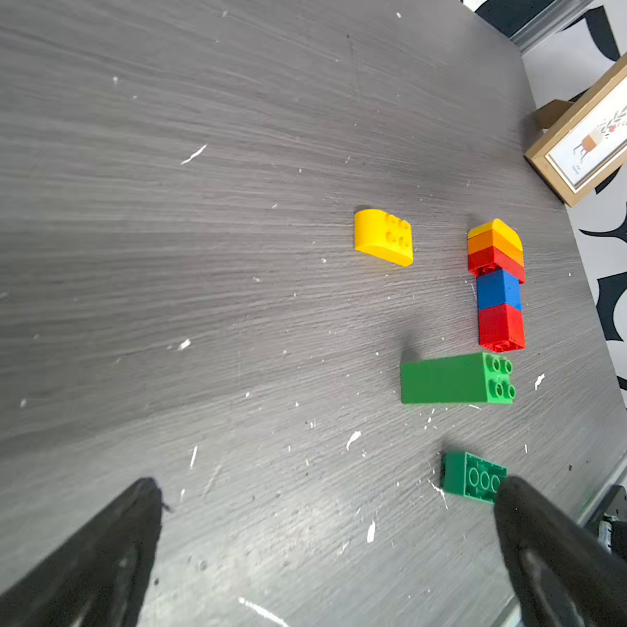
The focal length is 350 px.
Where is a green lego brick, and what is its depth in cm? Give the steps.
Pixel: (464, 380)
Opposite edges: (400, 378), (509, 378)
Size in the image = 509 − 400 = 109 px
Real size ≈ 7.9 cm
Depth = focal length × real size ÷ size in the image = 350 × 7.9 ÷ 109 = 25.4 cm
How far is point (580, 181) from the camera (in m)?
0.610
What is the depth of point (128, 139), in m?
0.206
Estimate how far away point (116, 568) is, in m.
0.080
